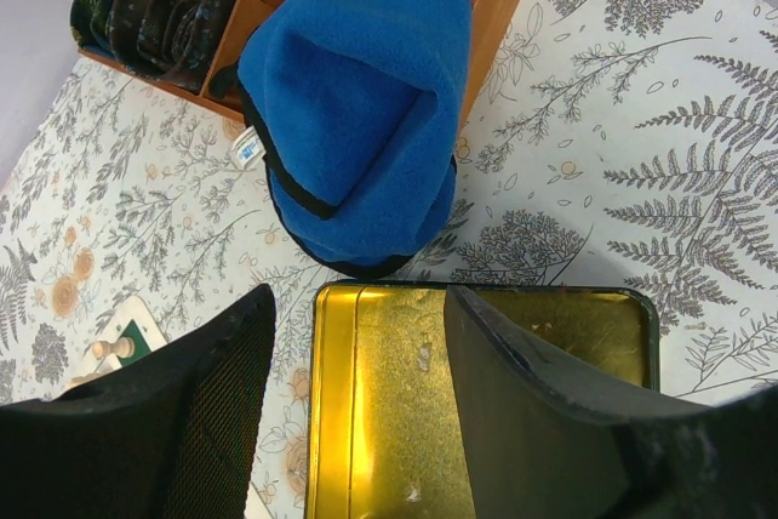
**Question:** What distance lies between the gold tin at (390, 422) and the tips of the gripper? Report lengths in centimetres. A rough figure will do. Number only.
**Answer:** 20

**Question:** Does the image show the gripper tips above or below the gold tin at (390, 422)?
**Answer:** above

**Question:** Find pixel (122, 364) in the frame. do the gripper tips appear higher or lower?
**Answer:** higher

